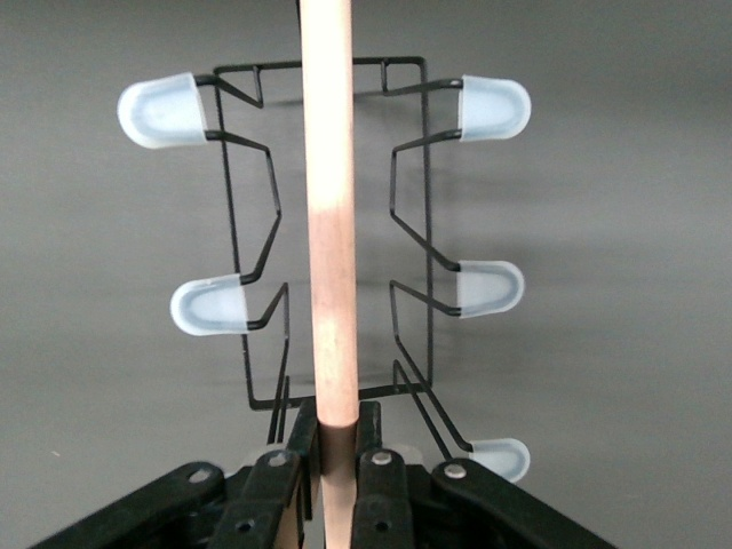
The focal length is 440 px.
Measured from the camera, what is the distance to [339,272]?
132mm

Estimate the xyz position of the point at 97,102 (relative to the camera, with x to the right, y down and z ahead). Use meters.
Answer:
(-0.212, -0.138, 0.343)

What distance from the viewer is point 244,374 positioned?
39.0 centimetres

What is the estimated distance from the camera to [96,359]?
1.274 feet

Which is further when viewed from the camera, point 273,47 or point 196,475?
point 273,47

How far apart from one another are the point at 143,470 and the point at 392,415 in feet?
0.786

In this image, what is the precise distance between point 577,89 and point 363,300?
235 millimetres

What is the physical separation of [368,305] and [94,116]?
265mm

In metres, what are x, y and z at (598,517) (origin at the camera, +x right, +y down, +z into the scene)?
(0.217, 0.226, 0.416)

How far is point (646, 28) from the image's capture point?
0.328 metres

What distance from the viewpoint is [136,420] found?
40.0 cm

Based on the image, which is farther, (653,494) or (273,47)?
(653,494)

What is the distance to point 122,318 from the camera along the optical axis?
38.0cm

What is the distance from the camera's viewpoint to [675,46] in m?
0.331

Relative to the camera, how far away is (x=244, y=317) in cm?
15.9

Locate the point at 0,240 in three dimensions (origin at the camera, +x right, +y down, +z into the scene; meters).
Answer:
(-0.308, -0.032, 0.367)

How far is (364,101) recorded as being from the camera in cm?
34.1

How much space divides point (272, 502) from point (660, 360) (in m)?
0.399

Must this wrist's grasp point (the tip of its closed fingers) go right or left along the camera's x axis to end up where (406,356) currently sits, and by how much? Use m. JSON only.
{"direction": "right", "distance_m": 0.042}

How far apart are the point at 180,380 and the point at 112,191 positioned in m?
0.169

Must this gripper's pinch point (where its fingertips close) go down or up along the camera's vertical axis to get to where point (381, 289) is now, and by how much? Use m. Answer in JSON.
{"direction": "up", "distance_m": 0.053}

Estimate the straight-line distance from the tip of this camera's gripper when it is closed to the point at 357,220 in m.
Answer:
0.225

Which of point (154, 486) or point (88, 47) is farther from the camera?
point (88, 47)

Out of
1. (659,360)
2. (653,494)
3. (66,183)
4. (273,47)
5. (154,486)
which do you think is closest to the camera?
(154,486)

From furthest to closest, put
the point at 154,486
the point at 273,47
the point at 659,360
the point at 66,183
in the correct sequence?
the point at 659,360, the point at 66,183, the point at 273,47, the point at 154,486

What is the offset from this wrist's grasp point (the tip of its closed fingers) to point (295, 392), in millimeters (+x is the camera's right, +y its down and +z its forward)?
(-55, 38, 229)

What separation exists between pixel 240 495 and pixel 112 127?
347 millimetres
